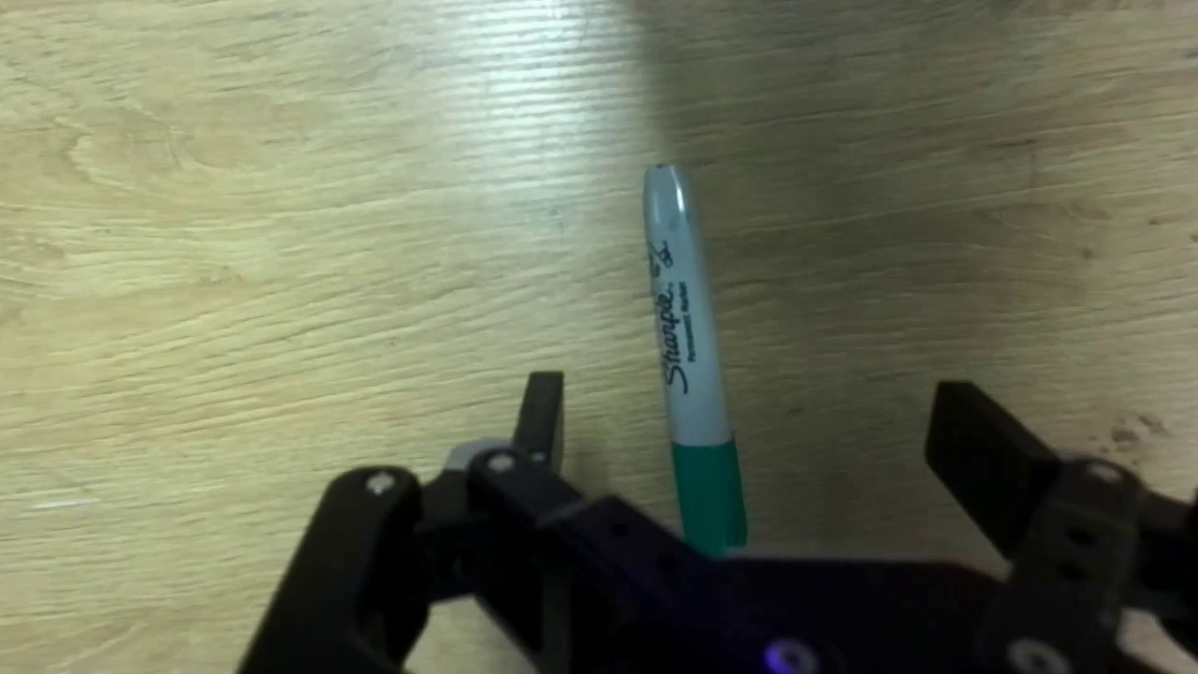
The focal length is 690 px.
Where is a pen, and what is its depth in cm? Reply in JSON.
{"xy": [705, 466], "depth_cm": 22.6}
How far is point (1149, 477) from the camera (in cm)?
23.4
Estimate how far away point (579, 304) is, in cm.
22.9
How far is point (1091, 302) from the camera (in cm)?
22.8
